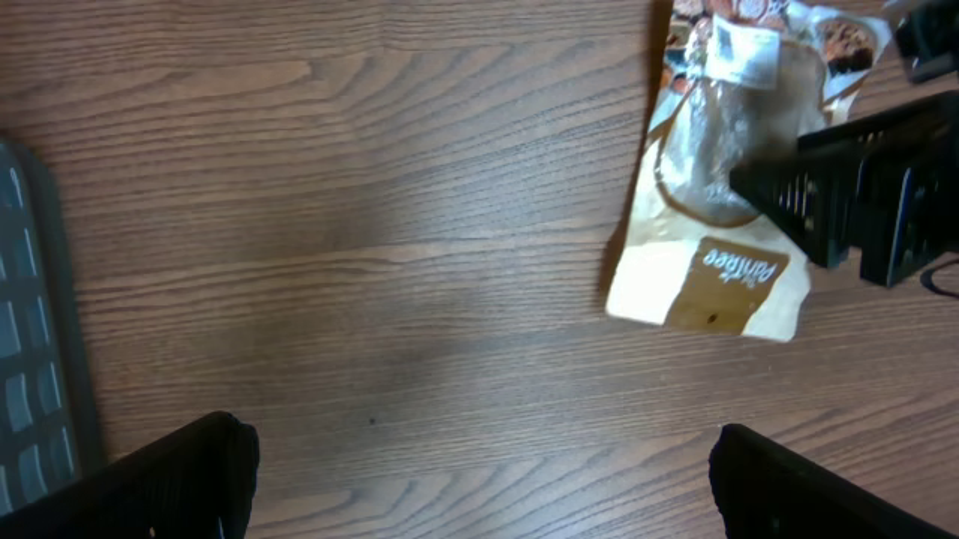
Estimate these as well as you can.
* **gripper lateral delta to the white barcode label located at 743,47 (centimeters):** 17.9 right
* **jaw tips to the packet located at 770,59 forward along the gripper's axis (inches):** 11.5
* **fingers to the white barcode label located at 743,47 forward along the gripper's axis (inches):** 11.5
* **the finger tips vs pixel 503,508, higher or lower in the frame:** higher
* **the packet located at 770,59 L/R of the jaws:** right
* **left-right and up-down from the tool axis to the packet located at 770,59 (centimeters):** 19.9 right, then 5.7 up
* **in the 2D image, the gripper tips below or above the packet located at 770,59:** below
